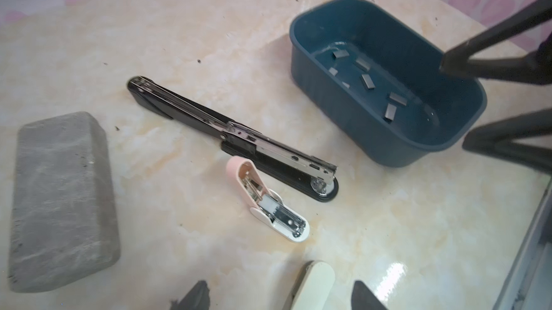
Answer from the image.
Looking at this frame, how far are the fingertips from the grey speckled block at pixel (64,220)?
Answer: roughly 8.2 in
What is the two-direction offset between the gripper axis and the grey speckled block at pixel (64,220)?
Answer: 7.3 in left and 1.2 in down
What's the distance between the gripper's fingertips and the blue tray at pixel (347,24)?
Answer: roughly 15.3 in
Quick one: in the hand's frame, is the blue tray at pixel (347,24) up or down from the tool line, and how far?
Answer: 5.4 in up
